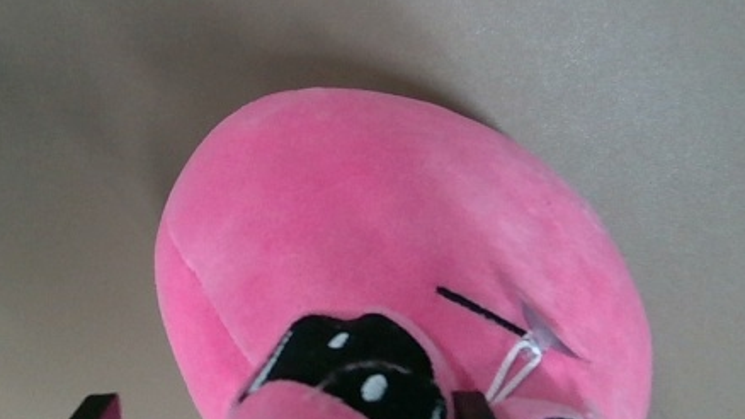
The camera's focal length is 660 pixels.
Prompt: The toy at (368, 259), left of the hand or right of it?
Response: Right.

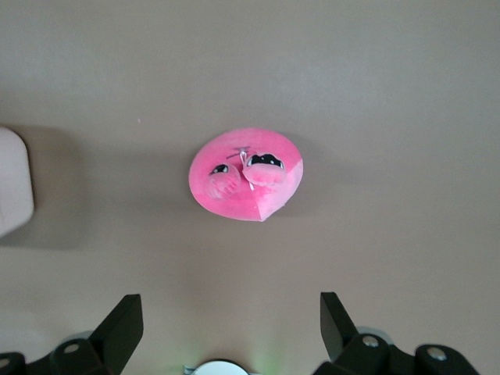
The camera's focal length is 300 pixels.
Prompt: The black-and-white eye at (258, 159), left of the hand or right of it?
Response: Right.

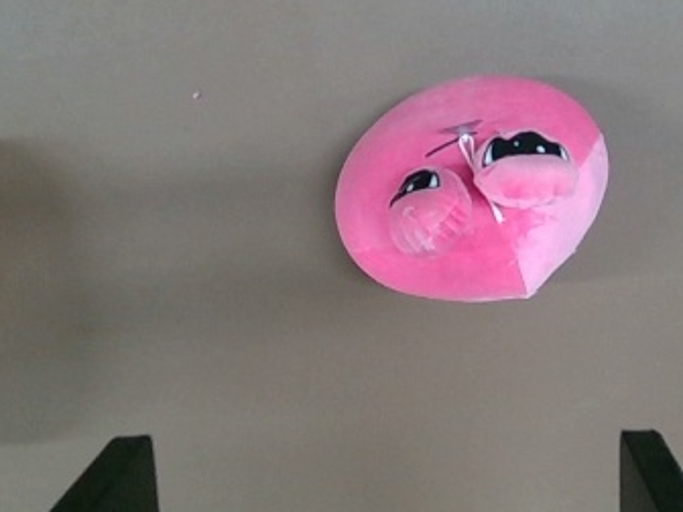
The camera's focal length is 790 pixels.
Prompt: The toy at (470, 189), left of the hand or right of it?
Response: Right.

